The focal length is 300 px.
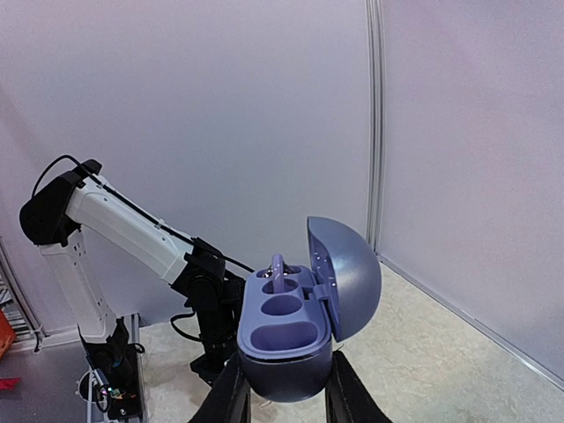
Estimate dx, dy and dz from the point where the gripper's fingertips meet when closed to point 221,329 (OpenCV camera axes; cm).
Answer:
(-9.3, 12.5, 32.7)

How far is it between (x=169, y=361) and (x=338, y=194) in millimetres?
611

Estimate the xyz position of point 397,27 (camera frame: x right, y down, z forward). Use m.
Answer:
(0.295, -0.474, 0.643)

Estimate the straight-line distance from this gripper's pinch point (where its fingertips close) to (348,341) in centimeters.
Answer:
56.6

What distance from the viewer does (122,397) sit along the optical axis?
43.6 centimetres

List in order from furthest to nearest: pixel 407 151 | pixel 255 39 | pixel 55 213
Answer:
1. pixel 407 151
2. pixel 255 39
3. pixel 55 213

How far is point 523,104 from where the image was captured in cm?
41.3

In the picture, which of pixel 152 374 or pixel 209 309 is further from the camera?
pixel 152 374

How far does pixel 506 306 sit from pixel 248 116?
2.394 ft

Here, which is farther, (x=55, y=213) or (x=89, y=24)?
(x=89, y=24)

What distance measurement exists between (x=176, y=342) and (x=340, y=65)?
786 mm

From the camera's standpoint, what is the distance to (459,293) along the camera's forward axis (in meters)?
0.649

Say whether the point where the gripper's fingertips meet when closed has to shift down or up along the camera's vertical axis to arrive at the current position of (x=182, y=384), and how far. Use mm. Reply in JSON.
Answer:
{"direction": "down", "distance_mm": 288}

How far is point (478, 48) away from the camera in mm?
464

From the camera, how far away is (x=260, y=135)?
686mm

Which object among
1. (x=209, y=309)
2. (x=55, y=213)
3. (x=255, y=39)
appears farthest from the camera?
(x=255, y=39)

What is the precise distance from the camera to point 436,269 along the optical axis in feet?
2.341

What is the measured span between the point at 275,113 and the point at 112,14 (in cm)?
43.7

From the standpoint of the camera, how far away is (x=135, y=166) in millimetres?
587

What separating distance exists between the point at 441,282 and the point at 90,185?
2.598 feet

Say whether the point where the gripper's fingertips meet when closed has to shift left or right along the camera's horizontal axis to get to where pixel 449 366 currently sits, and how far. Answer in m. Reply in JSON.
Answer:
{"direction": "right", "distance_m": 0.334}

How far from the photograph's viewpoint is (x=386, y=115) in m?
0.777

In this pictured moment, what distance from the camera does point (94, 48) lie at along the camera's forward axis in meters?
0.466

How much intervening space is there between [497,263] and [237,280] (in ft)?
1.791

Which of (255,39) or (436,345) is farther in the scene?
(255,39)

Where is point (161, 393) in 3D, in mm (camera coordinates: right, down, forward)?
(-234, 353, 473)

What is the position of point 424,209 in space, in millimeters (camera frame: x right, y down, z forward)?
(367, -3, 725)
